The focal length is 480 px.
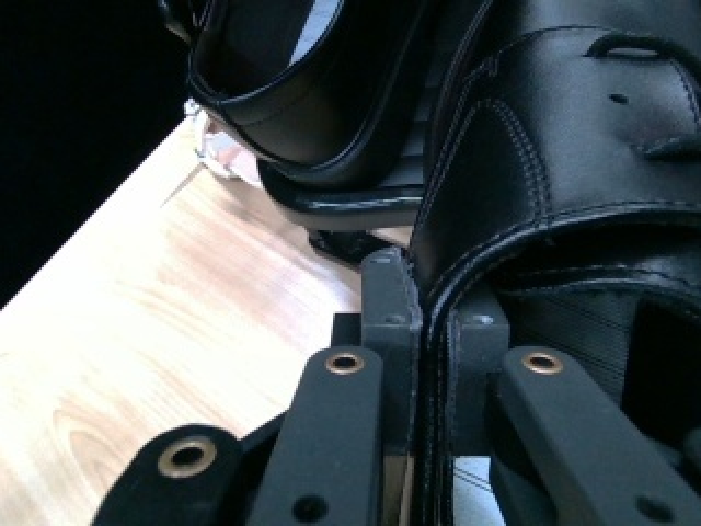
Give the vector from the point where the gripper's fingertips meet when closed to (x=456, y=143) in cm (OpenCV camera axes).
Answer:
(1.1, -3.6, 0.3)

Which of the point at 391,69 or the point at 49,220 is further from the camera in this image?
the point at 49,220

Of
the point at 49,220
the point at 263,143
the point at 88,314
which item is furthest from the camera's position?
the point at 49,220

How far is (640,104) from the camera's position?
0.297 feet

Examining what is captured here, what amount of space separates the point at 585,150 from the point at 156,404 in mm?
358

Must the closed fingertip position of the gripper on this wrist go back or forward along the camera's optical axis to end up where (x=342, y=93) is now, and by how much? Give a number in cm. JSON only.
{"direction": "forward", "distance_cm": 9.8}

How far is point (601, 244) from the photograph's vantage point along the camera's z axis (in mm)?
82

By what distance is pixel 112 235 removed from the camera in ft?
1.553

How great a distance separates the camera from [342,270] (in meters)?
0.369

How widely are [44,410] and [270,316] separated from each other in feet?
0.661

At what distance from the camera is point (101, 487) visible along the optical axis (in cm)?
34.3

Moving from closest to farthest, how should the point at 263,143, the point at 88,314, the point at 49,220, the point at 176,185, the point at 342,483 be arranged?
the point at 342,483
the point at 263,143
the point at 88,314
the point at 176,185
the point at 49,220

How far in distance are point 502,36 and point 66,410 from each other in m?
0.411

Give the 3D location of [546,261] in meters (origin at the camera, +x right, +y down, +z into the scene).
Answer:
(0.036, 0.000, 0.086)

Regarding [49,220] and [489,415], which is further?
[49,220]

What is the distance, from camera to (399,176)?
25.1 centimetres

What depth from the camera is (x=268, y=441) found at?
6.7cm

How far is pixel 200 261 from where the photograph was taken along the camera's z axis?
1.378ft

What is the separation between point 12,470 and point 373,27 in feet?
1.346

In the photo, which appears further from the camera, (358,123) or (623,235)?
(358,123)

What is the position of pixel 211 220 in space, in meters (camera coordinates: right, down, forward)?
(-0.126, -0.039, 0.441)

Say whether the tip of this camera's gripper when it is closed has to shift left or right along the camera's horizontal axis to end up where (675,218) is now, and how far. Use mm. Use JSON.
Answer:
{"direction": "right", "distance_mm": 40}

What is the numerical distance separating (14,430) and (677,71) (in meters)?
0.483

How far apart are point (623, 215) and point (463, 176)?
3.3cm

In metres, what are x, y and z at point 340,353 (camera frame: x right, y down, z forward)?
(-0.001, 0.015, 0.077)

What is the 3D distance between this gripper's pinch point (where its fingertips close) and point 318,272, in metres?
0.265

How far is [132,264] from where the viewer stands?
44.5cm
